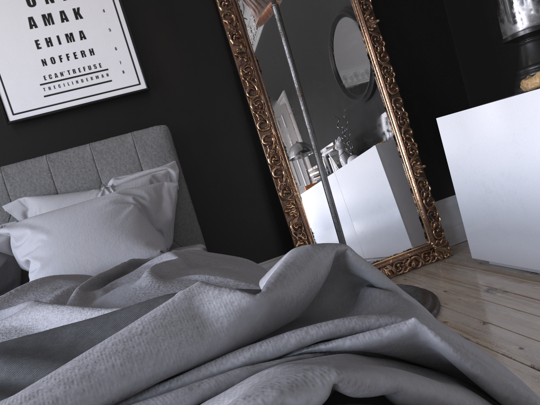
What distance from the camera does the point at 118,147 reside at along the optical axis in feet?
8.47

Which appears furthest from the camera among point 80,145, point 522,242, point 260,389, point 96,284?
point 80,145

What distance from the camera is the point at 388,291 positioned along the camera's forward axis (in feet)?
2.36

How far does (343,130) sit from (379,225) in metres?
0.64

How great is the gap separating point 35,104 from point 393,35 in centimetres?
228

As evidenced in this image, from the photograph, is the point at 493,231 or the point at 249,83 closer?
the point at 493,231

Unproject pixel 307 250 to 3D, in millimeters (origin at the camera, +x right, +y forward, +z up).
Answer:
(55, 679, -57)

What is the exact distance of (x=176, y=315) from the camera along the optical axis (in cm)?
56

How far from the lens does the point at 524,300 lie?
2088mm

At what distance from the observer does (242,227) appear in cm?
293

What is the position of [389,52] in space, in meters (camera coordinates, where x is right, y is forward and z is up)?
(0.80, 3.15, 1.07)

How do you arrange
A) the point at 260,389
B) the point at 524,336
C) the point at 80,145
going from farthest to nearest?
the point at 80,145
the point at 524,336
the point at 260,389

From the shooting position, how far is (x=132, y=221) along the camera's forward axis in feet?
6.86

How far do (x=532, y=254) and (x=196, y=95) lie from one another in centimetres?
203

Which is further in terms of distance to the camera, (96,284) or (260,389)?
(96,284)

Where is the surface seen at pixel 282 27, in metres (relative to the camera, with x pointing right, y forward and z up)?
(0.06, 2.26, 0.89)

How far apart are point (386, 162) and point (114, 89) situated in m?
1.71

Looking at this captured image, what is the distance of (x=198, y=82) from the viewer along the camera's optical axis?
9.31ft

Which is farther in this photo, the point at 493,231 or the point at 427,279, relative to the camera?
the point at 427,279

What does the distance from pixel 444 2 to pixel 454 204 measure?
1.39m

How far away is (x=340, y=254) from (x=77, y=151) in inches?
86.0

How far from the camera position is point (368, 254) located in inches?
115

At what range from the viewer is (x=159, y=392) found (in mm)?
532
